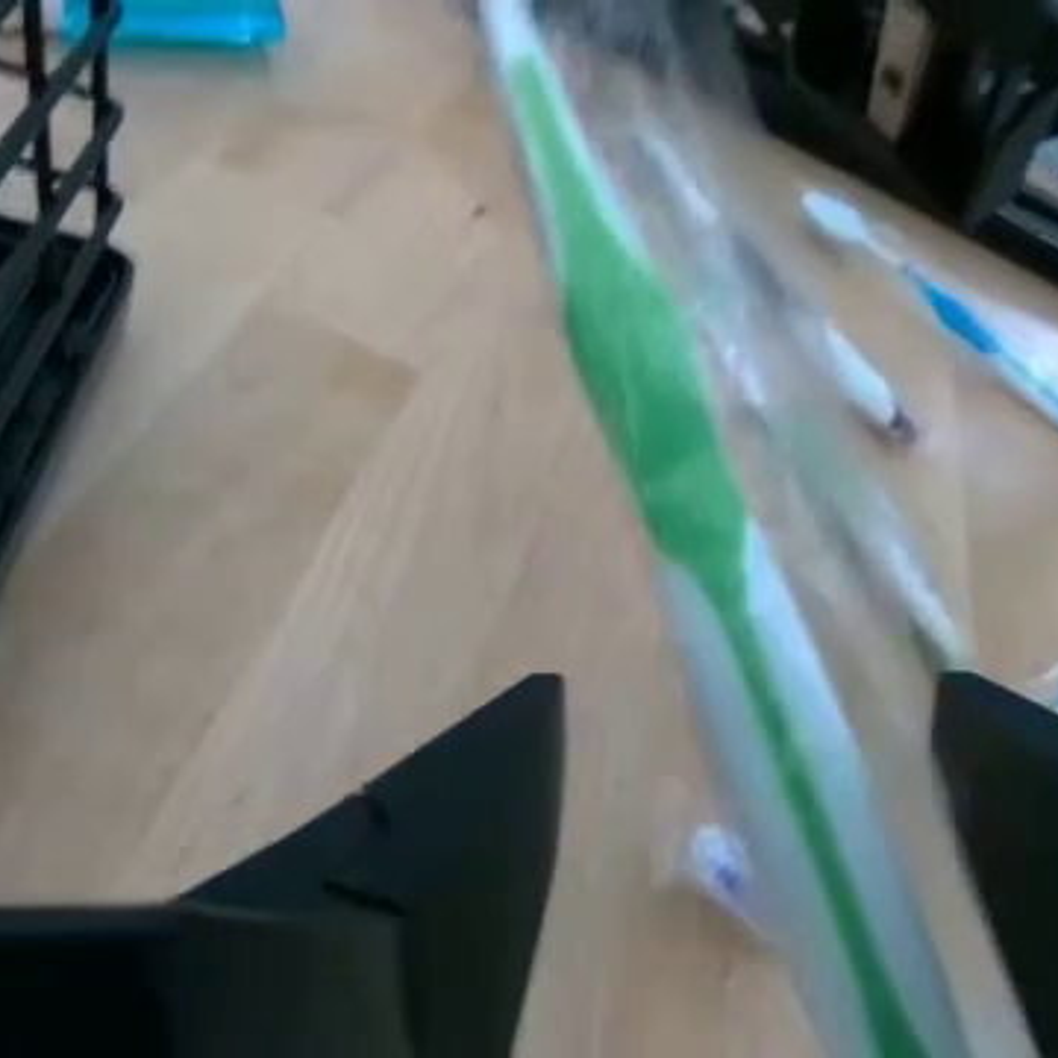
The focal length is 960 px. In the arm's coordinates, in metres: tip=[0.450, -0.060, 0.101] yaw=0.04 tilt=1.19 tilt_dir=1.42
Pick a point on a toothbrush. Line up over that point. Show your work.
Toothbrush: pixel (665, 504)
Where the gripper would land: (486, 998)
Error right in the image ≈ 0.031 m
Error up in the image ≈ 0.137 m
Image right, in the arm's axes = (cos(yaw), sin(yaw)) = (cos(0.04), sin(0.04)) = (0.999, 0.040)
Image up, in the arm's axes = (-sin(yaw), cos(yaw)) = (-0.040, 0.999)
Move = error right × image right + error up × image up = 0.031 × (0.999, 0.040) + 0.137 × (-0.040, 0.999) = (0.025, 0.138) m
Goal = tip + move = (0.450, -0.060) + (0.025, 0.138) = (0.475, 0.078) m
Length of the move = √(0.025² + 0.138²) = 0.140 m
Already lined up (within 0.02 m)? 0.140 ≥ 0.02, so no
